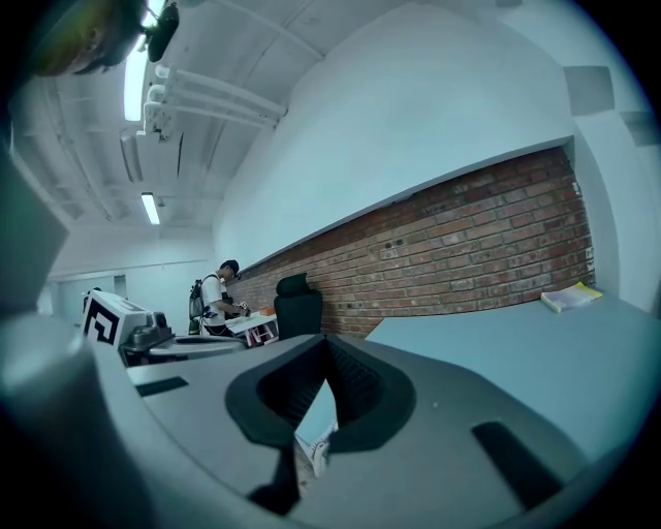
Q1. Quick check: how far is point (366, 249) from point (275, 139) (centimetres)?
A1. roughly 152 centimetres

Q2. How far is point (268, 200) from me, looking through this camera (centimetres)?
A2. roughly 151 centimetres

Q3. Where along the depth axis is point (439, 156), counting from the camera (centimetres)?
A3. roughly 54 centimetres

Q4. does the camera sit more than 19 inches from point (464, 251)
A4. yes

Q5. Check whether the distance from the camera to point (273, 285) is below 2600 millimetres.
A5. yes

